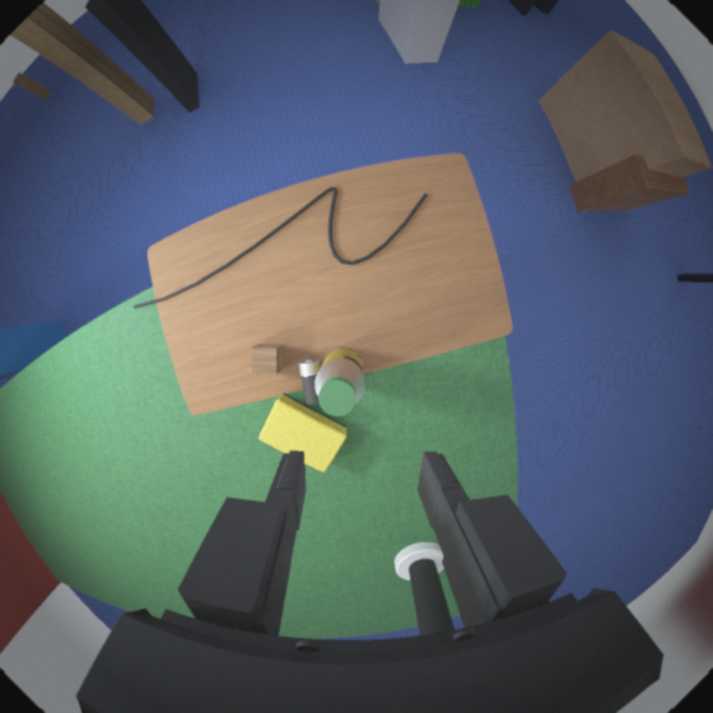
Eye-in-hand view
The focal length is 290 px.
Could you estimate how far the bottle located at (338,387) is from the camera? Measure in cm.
23.1
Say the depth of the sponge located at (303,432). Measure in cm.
34.5
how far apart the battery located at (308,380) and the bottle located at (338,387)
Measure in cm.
11.5
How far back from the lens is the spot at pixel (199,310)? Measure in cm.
34.9
